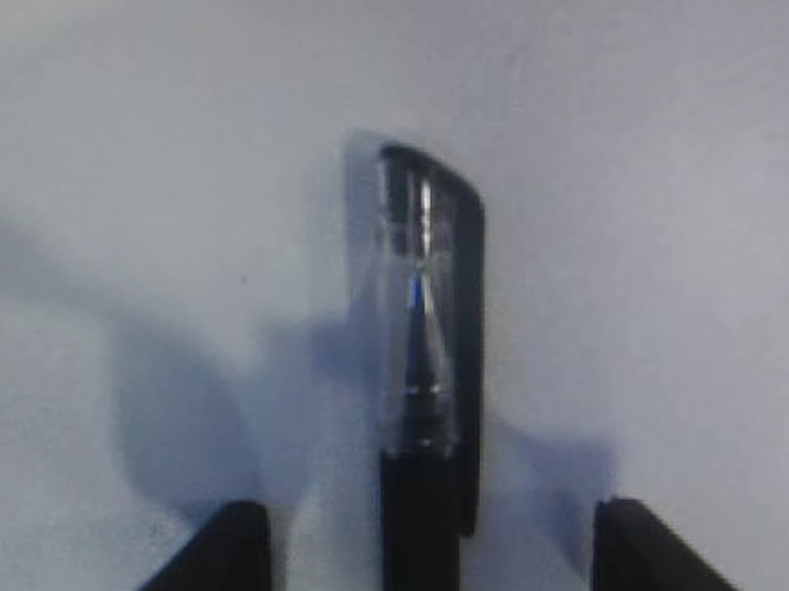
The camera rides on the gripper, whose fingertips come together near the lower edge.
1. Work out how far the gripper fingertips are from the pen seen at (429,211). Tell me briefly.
That's about 5.0cm.
